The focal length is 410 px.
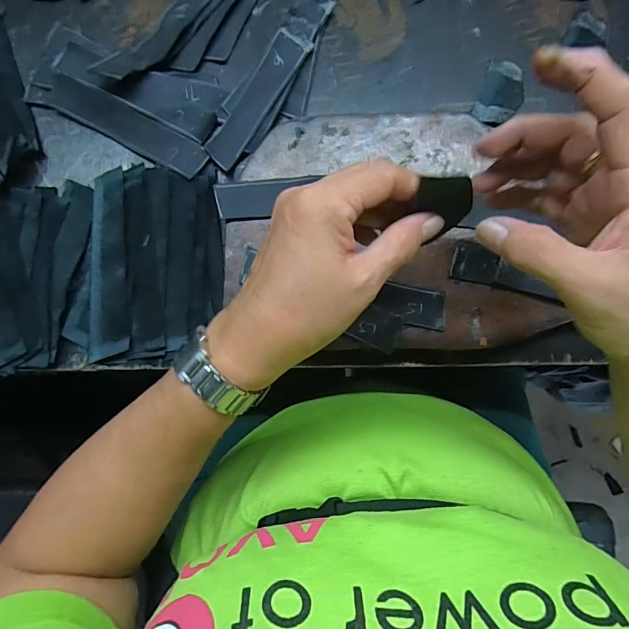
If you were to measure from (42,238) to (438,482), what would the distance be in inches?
13.01

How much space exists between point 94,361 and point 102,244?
0.283ft

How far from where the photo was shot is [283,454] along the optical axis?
30.0 cm

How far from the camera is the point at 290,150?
11.93 inches

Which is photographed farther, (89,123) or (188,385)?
(89,123)

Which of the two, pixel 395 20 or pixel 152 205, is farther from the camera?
pixel 395 20

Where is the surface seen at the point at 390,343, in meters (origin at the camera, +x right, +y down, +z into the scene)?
(0.054, 0.020, 0.289)

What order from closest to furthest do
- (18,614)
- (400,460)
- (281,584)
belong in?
(281,584) < (18,614) < (400,460)

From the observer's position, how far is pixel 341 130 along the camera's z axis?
306mm

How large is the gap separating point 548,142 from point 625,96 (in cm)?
4.1

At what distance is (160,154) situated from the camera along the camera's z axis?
315 mm

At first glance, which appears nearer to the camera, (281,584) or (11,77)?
(281,584)

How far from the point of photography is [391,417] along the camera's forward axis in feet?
1.008

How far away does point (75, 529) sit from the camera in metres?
0.231

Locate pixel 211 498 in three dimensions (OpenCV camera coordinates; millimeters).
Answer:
(-78, 140, 314)

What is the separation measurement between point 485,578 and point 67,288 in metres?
0.318

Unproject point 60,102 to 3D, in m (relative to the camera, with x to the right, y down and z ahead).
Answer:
(-0.194, -0.162, 0.315)

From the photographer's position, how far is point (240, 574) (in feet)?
0.625

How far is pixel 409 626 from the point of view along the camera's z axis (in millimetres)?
171

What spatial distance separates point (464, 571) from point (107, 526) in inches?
7.41

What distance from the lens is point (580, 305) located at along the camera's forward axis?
186 mm

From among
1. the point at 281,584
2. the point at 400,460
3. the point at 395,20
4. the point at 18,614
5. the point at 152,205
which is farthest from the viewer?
the point at 395,20

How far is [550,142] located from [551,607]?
0.702 ft
